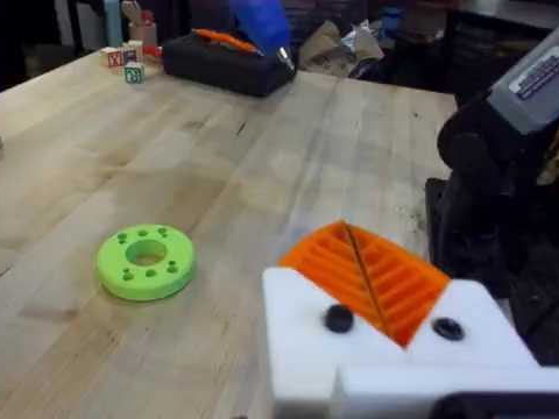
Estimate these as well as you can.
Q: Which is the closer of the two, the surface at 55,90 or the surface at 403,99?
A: The surface at 55,90.
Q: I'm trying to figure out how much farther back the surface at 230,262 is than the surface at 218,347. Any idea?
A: 8.2 centimeters.
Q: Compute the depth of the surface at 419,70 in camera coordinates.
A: 189.0 centimeters.
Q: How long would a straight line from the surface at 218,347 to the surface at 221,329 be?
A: 1.7 centimeters.
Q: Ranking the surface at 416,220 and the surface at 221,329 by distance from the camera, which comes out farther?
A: The surface at 416,220.
